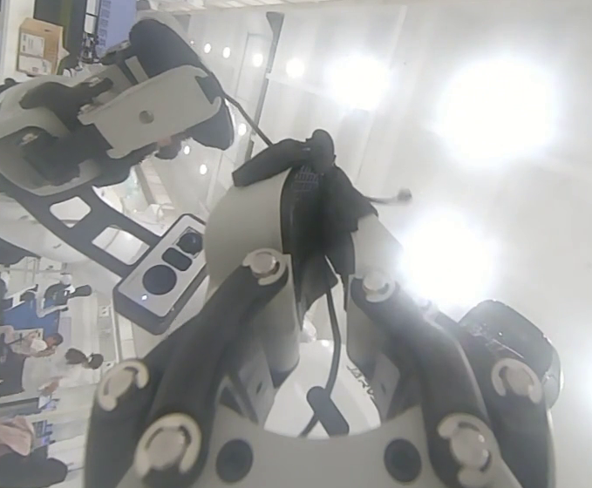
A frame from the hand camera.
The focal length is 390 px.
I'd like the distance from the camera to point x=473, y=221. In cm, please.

About 368.2 cm.

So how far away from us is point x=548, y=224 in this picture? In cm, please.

Around 308.8 cm.

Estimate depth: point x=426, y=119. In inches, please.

Roughly 159.6 in.

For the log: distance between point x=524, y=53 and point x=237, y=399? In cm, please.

Around 405.9 cm.

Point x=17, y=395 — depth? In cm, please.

The camera is 453.5 cm from point x=17, y=395.

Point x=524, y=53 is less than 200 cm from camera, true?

no

